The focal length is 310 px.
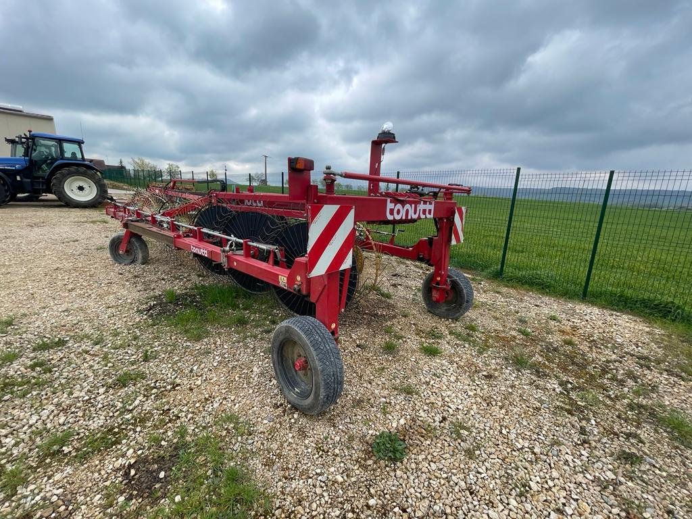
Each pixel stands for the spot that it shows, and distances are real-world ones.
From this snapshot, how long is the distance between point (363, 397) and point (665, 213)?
5.43 m

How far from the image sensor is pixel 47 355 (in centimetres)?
272

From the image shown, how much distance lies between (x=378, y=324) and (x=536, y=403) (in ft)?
5.34

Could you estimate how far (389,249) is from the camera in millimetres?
3842

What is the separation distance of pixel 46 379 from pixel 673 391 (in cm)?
512

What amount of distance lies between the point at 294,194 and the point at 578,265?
21.8 feet

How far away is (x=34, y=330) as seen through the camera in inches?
121

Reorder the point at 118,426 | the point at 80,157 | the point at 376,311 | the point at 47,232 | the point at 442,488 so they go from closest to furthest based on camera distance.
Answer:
the point at 442,488 < the point at 118,426 < the point at 376,311 < the point at 47,232 < the point at 80,157

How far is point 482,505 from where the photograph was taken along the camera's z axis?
64.8 inches

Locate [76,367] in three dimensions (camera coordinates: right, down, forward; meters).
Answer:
(-2.24, 0.90, 2.58)

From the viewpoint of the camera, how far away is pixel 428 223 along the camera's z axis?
1012cm

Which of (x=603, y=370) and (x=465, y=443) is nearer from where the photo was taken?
(x=465, y=443)

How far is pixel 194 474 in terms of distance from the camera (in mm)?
1732

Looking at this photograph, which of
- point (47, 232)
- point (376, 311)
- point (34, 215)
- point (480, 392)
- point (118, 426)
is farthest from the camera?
point (34, 215)

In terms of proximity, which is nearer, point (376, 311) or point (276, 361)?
point (276, 361)

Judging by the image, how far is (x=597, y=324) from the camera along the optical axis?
12.6ft

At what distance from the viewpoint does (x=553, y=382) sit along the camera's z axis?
8.80 ft

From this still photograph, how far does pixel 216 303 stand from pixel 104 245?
427cm

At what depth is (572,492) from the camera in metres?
1.73

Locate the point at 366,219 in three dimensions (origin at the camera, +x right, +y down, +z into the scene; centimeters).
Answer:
(16, -30, 235)

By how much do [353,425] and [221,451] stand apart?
845 millimetres

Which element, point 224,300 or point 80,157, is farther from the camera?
point 80,157

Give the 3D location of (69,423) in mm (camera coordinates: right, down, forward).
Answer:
(-1833, 1088, 2055)
